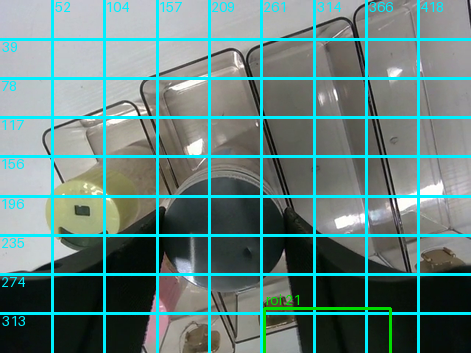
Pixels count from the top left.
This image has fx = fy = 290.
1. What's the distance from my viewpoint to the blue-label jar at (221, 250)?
5.3 in
